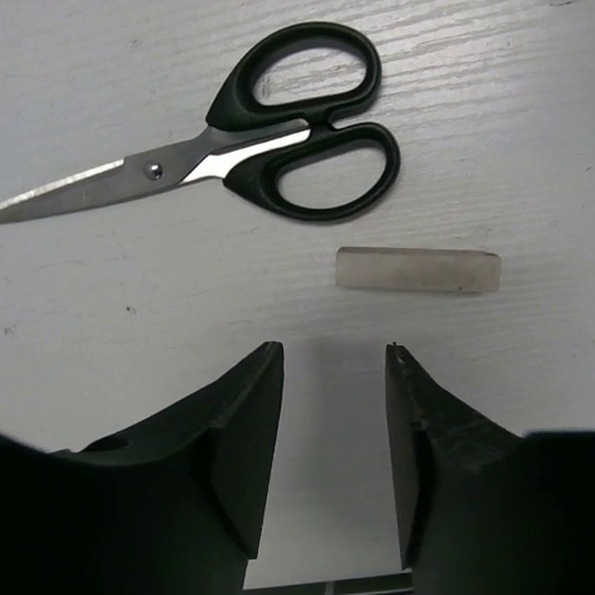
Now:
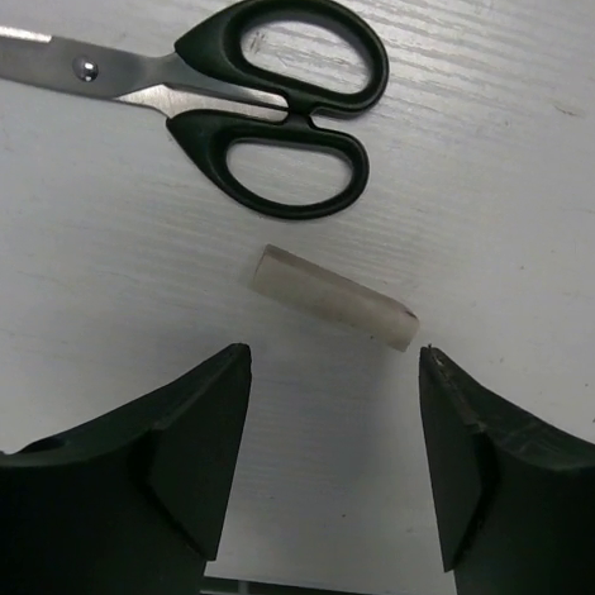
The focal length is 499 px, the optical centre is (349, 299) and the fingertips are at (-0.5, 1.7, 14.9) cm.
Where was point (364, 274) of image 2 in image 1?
[436, 238]
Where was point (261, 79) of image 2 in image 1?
[278, 112]
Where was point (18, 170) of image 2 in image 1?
[137, 269]
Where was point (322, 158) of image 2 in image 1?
[355, 154]
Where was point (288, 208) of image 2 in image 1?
[343, 207]
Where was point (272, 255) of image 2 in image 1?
[344, 251]
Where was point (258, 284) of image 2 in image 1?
[341, 281]
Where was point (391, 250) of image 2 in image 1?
[452, 206]
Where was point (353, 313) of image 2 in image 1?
[433, 273]
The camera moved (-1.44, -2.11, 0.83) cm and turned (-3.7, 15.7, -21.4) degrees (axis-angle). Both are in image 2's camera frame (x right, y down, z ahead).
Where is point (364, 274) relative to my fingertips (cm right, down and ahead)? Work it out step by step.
Same point in image 1: (436, 238)
Lens distortion: small
With the camera's turn undone = (436, 238) rotated by (3.7, -15.7, 21.4) degrees = (324, 217)
Parallax in y = 217 − 274 = -57 px
Pixels from centre = 217 − 299 = -82 px
Depth = (focal length × move down − pixels from centre × move ahead) ÷ parallax = (499 × (-2.11) − (-82) × 0.83) ÷ (-57) = (-1052.89 − (-68.06)) ÷ (-57) = -984.83 ÷ (-57) = 17.3 cm
Right of the camera = (x − centre x) × depth ÷ focal length = (364 − 349) × 17.3 ÷ 499 = 0.5 cm
Down from the camera = (y − centre y) × depth ÷ focal length = (274 − 299) × 17.3 ÷ 499 = -0.9 cm
Offset = (right, down, depth) − fingertips = (0.5, -0.9, 17.3) − (-0.5, 1.7, 14.9) = (1.0, -2.6, 2.4) cm
Would closing now pinch that exact spot? no
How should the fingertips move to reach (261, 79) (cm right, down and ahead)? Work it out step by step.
Same point in image 1: (278, 112)
Lens distortion: small
With the camera's turn undone = (278, 112) rotated by (3.7, -15.7, 21.4) degrees = (218, 21)
Parallax in y = 21 − 79 = -58 px
Pixels from centre = 21 − 299 = -278 px
Depth = (focal length × move down − pixels from centre × move ahead) ÷ parallax = (499 × (-2.11) − (-278) × 0.83) ÷ (-58) = (-1052.89 − (-230.74)) ÷ (-58) = -822.15 ÷ (-58) = 14.2 cm
Right of the camera = (x − centre x) × depth ÷ focal length = (261 − 349) × 14.2 ÷ 499 = -2.5 cm
Down from the camera = (y − centre y) × depth ÷ focal length = (79 − 299) × 14.2 ÷ 499 = -6.3 cm
Offset = (right, down, depth) − fingertips = (-2.5, -6.3, 14.2) − (-0.5, 1.7, 14.9) = (-2.0, -8.0, -0.7) cm
Would closing now pinch that exact spot? no
